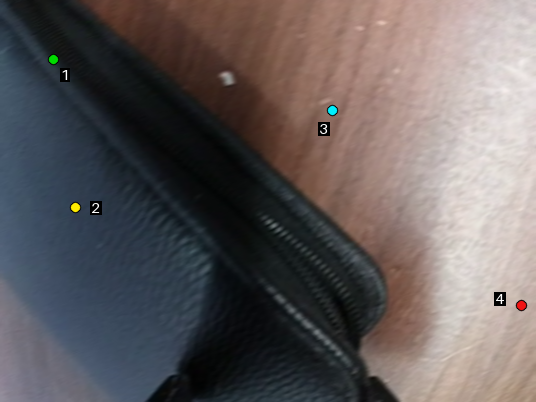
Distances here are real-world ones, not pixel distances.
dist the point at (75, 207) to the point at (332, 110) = 0.077 m
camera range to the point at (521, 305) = 0.096 m
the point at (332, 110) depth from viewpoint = 0.101 m
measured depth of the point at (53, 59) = 0.085 m
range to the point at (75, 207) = 0.092 m
